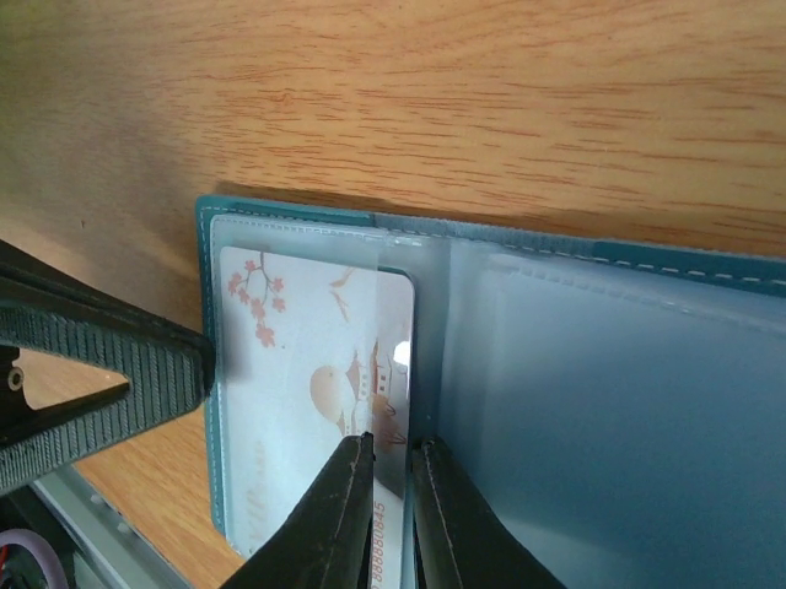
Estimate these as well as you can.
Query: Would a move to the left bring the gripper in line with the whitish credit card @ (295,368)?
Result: yes
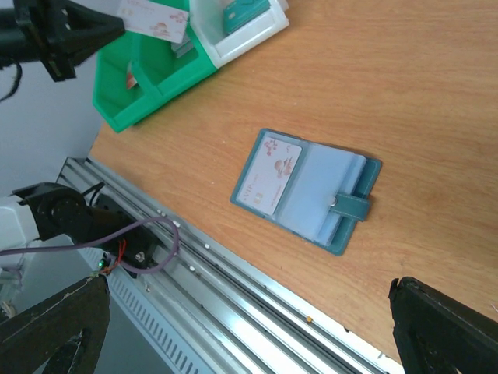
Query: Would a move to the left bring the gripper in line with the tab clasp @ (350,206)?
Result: no
